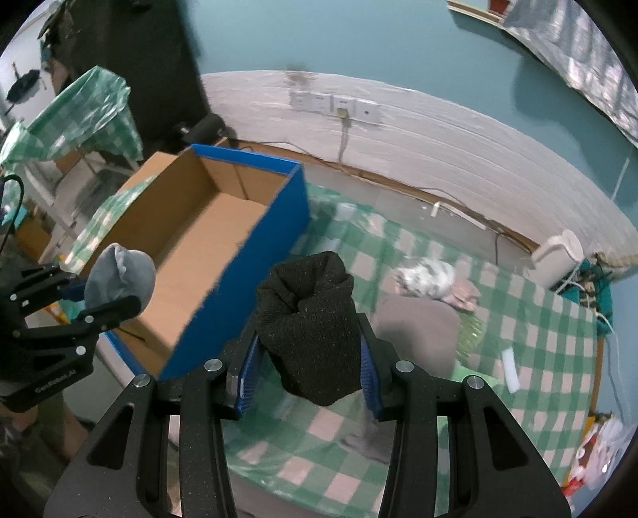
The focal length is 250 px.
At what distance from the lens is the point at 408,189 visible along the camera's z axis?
34.12 inches

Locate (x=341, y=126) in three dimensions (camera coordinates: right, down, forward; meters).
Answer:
(0.121, -0.478, 0.800)

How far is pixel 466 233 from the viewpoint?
773 millimetres

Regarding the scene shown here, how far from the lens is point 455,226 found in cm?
79.4

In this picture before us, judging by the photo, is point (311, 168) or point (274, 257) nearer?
point (274, 257)

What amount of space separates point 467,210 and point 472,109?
16.07 inches

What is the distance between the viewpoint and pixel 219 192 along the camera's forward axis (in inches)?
17.34

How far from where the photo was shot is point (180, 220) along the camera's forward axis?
40.4 cm

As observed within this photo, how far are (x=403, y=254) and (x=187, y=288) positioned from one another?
32.2cm

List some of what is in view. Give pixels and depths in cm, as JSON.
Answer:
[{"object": "black sock", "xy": [307, 319], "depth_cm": 9.7}]

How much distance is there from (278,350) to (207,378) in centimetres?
3.5

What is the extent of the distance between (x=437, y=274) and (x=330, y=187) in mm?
726

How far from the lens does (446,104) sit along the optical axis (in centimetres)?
53.4

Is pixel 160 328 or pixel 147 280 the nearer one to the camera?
pixel 147 280

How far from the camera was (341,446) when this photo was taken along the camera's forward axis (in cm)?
22.0

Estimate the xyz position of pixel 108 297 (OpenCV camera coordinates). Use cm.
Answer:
(-14.4, 2.8, 13.3)

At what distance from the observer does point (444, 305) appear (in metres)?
0.26

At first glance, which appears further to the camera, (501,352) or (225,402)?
(501,352)
